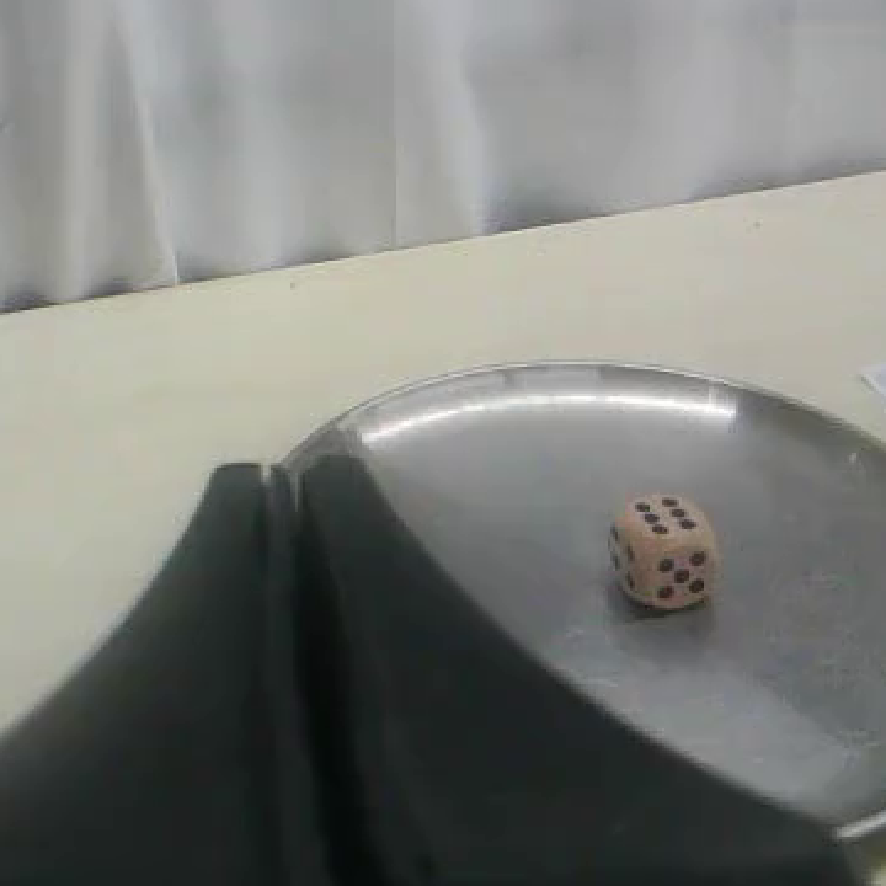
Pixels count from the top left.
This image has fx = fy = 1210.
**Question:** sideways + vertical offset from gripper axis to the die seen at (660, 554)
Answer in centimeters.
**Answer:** To center the die seen at (660, 554) on the tool axis, the gripper moves 12.1 cm right and 15.3 cm down.

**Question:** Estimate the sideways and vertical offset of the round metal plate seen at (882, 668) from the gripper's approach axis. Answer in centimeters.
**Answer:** The gripper should go 18.2 cm right and 17.3 cm down.

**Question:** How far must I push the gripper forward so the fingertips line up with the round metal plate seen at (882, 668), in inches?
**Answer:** Close to 8.3 in.

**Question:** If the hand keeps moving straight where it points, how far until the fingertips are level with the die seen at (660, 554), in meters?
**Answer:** Around 0.242 m forward.

